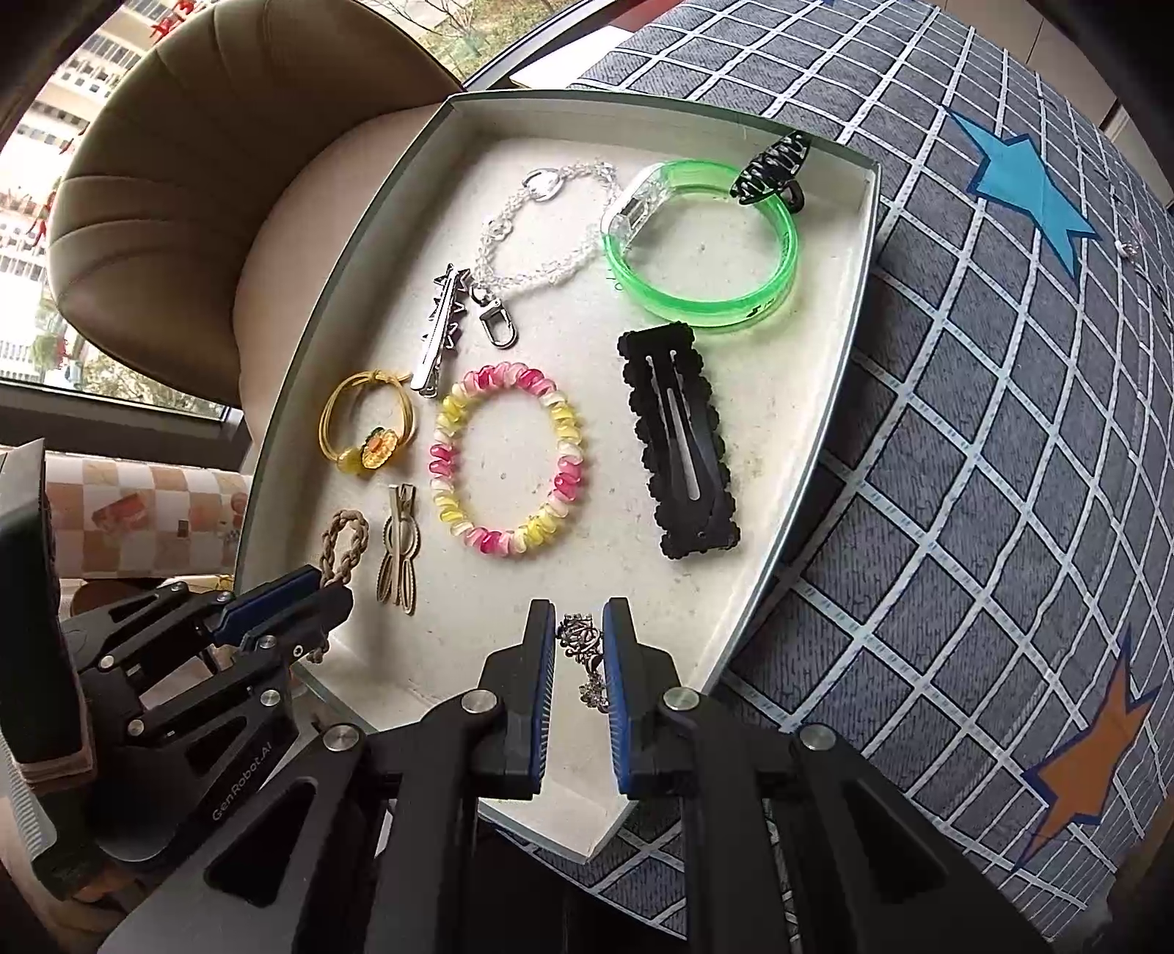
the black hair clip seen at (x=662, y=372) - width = 0.026 m.
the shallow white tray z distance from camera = 0.190 m.
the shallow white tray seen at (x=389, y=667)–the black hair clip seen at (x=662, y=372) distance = 0.174 m.
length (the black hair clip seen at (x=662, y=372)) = 0.079 m.
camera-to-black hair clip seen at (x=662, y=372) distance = 0.151 m.
